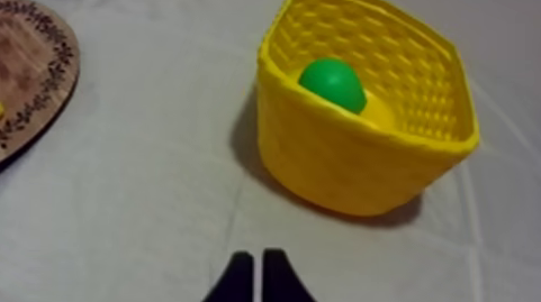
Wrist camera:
Operator: between the point at x=82, y=190 and the point at x=477, y=171 which is further from camera
Robot: It's the point at x=477, y=171.
Operator: Along the viewing direction, how far away is the yellow basket at pixel x=358, y=165 in centimeters?
Robot: Looks like 29.7 centimetres.
Operator: Who's closer to the camera, the point at x=39, y=192 or the point at x=236, y=197?
Robot: Should be the point at x=39, y=192.
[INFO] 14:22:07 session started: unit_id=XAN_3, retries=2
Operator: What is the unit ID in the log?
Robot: The unit ID is XAN_3.
Operator: dist the yellow basket at pixel x=358, y=165 to the point at x=68, y=183 in centimeters?
Robot: ~21.0 centimetres
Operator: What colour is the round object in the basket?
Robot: It is green.
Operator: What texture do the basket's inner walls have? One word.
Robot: Woven
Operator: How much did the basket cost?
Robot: I can't tell the basket's price from a photo.
